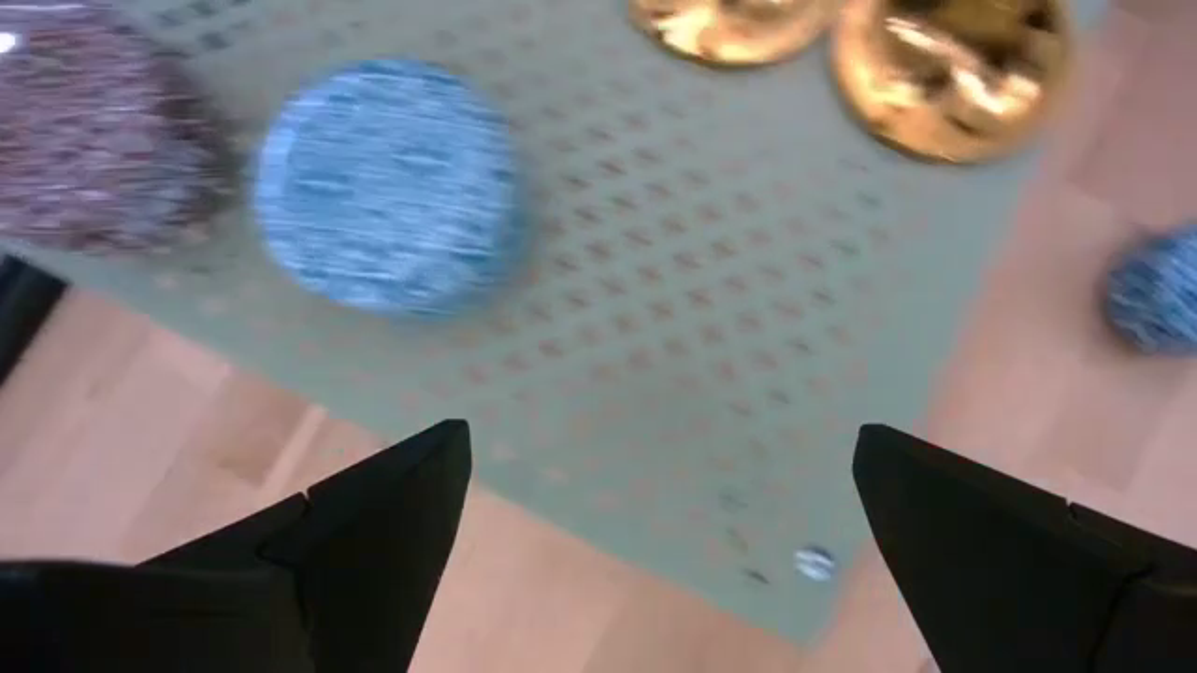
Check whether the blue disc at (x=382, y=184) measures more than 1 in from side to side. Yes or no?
yes

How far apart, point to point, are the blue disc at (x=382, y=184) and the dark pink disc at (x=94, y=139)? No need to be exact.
3 in

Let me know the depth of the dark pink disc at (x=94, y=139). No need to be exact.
6 in

